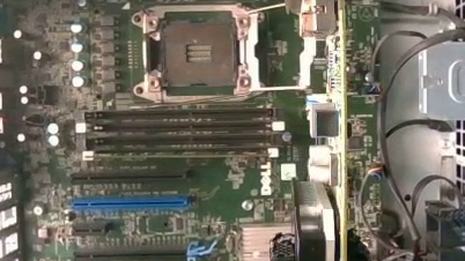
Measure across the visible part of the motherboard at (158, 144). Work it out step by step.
Physical size ≈ 28.4 cm
Endpoints: (14, 144), (376, 144)
Size in the image = 376 - 14 = 362 px
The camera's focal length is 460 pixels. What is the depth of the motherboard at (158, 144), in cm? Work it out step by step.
Depth = focal length · physical size / size in the image = 460 · 28.4 / 362 = 36.1 cm
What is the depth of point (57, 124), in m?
0.355
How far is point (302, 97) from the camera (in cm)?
36.1
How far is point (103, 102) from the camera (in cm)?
35.5
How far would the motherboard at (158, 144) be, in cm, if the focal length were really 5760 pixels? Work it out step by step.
Depth = focal length · physical size / size in the image = 5760 · 28.4 / 362 = 451.9 cm
